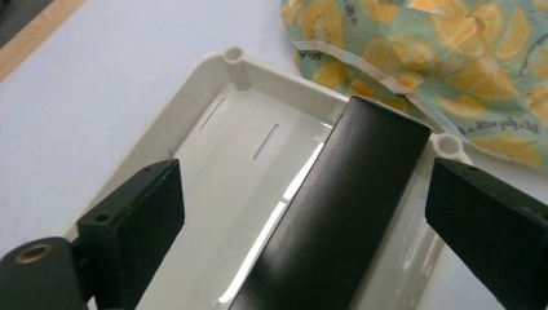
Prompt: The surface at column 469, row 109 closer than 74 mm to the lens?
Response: Nope

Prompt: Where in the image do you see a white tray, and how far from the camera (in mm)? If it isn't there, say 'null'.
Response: column 213, row 91, 240 mm

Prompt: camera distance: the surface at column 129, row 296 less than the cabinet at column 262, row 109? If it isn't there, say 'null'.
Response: null

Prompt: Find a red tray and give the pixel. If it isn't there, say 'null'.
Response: null

